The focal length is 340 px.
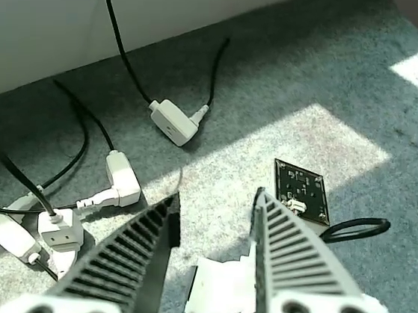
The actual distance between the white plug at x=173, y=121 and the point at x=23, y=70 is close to 18.5 cm.
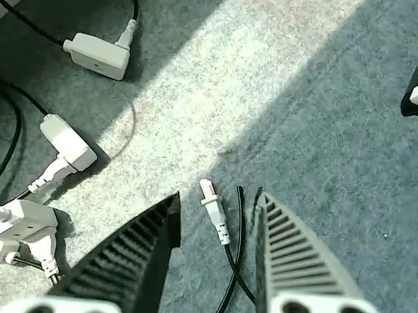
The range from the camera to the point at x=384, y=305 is 25.4 cm.
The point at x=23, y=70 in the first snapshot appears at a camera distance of 37.9 cm.
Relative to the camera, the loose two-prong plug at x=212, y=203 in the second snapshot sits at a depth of 27.5 cm.
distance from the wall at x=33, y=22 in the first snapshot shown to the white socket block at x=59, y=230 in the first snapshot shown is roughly 21.5 cm
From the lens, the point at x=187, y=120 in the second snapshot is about 30.3 cm away.
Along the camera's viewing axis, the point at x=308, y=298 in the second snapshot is 7.8 cm out.
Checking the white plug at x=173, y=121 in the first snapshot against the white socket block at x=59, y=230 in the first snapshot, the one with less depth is the white socket block.
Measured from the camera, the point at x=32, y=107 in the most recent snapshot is 32.2 cm away.
